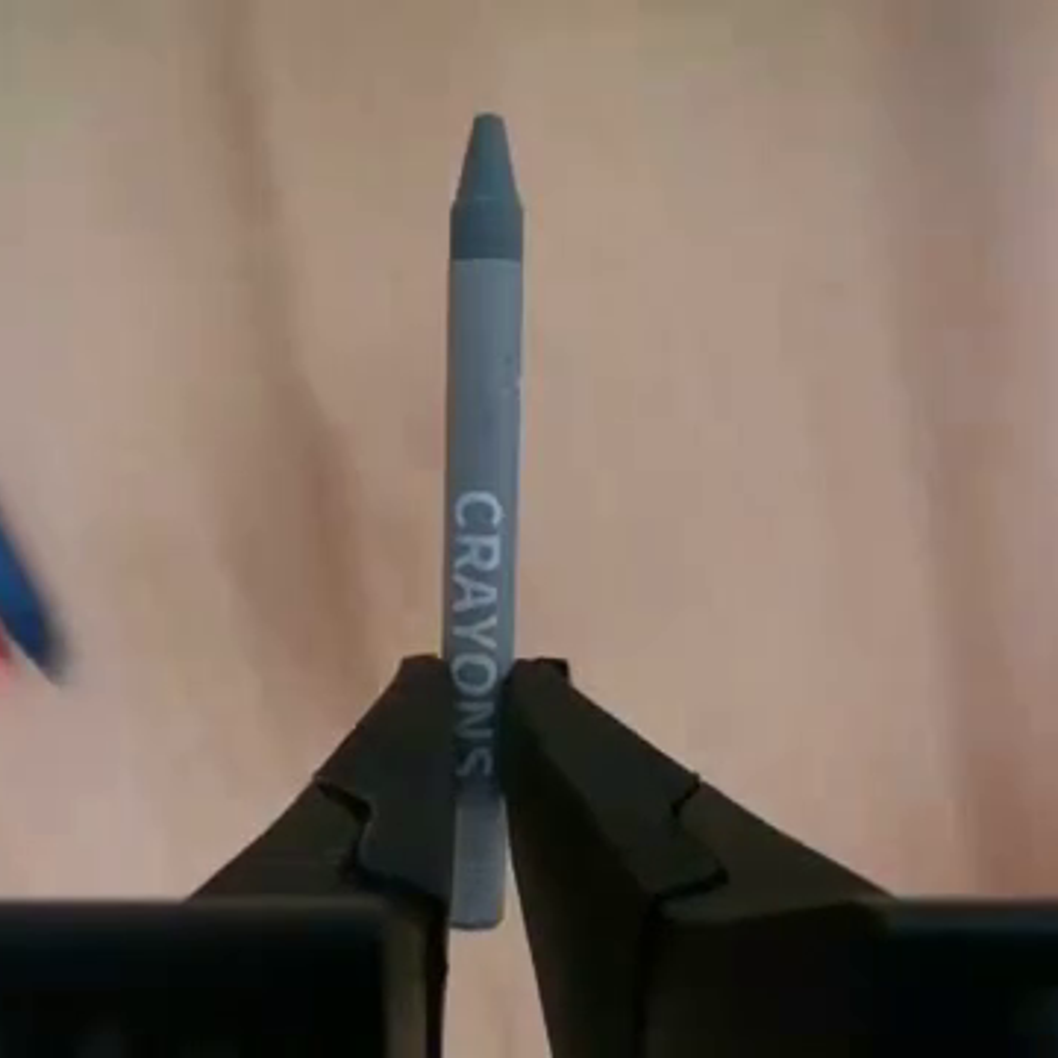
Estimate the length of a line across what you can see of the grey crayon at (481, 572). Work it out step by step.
Physical size ≈ 9.2 cm
Opposite edges: (475, 927), (489, 116)
Apparent size = √((489 − 475)² + (927 − 116)²) = 811 px
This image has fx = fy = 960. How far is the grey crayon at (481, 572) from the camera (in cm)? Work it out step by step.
Distance = focal length × physical size ÷ apparent size = 960 × 9.2 ÷ 811 = 10.9 cm
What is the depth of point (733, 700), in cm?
18.4
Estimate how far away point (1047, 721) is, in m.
0.186
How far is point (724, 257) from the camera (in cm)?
17.7
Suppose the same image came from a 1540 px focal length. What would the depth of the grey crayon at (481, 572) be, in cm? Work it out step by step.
Distance = focal length × physical size ÷ apparent size = 1540 × 9.2 ÷ 811 = 17.5 cm
